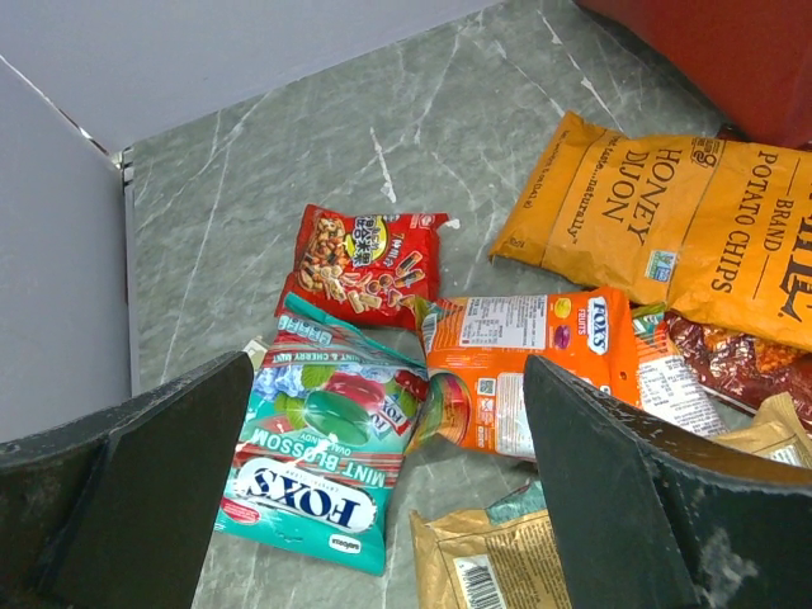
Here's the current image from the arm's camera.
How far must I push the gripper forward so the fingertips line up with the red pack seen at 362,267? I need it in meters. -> 0.220
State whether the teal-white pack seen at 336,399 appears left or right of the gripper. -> left
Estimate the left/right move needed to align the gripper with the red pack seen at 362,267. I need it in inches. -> left: 1.6
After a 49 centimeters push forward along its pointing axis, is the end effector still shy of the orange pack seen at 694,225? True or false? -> false
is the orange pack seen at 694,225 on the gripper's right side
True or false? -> true
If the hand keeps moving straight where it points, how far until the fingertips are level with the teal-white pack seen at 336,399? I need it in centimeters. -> 9.5
